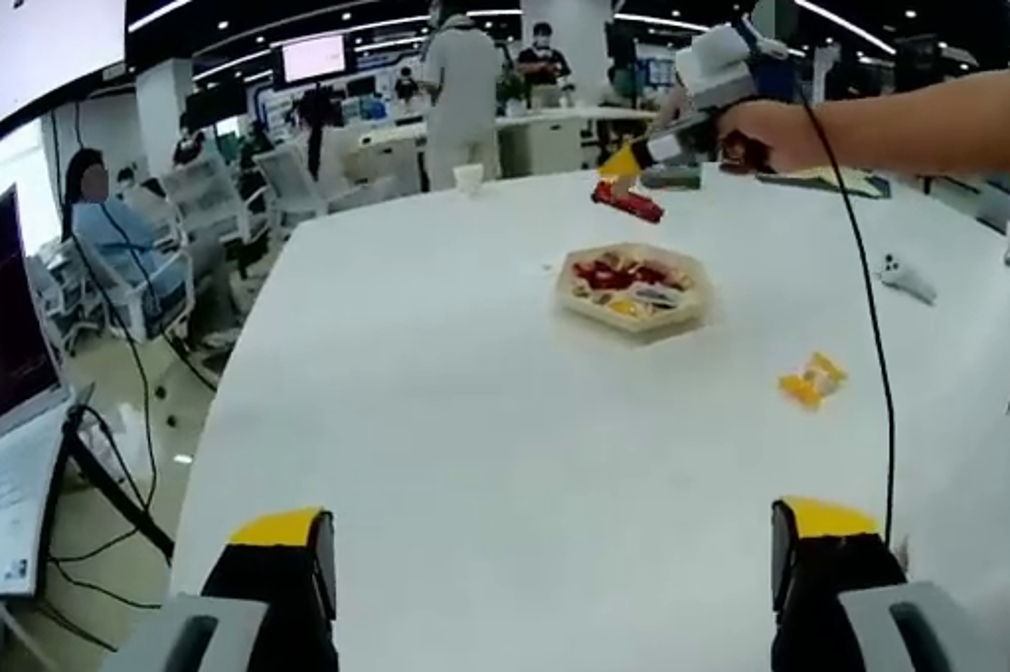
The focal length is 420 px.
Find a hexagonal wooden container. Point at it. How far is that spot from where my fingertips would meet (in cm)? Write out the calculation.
Where the fingertips would meet: pixel (536, 477), depth ~ 12.4 cm
Hexagonal wooden container: pixel (694, 305), depth ~ 49.5 cm
Ahead = object depth - fingertip depth = 49.5 - 12.4 = 37.1 cm
Right of the fingertips ~ 18.7 cm
Down from the fingertips ~ -6.3 cm
Straight-line distance = sqrt(ahead**2 + right**2 + down**2) = sqrt(37.1**2 + 18.7**2 + (-6.3)**2) = 42.0 cm
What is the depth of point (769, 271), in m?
0.605
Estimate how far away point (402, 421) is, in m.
0.373
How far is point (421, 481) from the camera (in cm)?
31.5
